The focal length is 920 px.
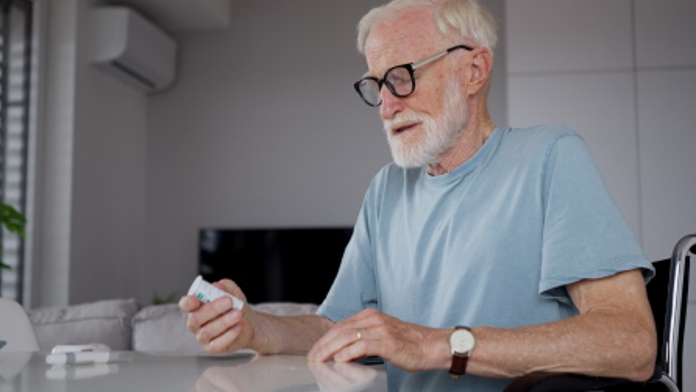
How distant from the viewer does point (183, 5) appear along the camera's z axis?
5832mm

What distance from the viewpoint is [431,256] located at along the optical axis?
4.94ft

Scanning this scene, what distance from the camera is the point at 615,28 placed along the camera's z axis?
15.2ft

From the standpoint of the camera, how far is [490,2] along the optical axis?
5.94m

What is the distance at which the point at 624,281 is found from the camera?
125 centimetres

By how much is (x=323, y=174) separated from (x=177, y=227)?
3.54 feet

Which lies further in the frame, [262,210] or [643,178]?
[262,210]

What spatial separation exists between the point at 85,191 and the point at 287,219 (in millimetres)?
1379

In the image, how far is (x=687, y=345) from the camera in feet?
14.4

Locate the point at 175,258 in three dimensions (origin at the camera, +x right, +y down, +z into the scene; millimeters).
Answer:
(-1173, 425, 6287)

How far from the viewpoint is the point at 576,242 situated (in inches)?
50.5

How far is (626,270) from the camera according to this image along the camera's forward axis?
1249mm

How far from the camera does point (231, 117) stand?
6.34 m

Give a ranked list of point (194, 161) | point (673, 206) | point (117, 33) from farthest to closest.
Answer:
1. point (194, 161)
2. point (117, 33)
3. point (673, 206)

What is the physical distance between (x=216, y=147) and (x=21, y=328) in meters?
4.61

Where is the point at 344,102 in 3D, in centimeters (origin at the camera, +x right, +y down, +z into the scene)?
(-3, -63, 617)

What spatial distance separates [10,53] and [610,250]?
450 centimetres

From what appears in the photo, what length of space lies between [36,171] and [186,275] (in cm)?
147

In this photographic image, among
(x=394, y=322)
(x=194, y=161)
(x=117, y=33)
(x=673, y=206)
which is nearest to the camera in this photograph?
(x=394, y=322)

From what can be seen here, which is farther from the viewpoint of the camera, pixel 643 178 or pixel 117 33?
pixel 117 33

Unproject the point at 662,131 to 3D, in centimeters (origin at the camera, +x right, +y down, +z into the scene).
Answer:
(157, -32, 455)

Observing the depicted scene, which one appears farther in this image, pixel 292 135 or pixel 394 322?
pixel 292 135

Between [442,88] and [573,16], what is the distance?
3341mm
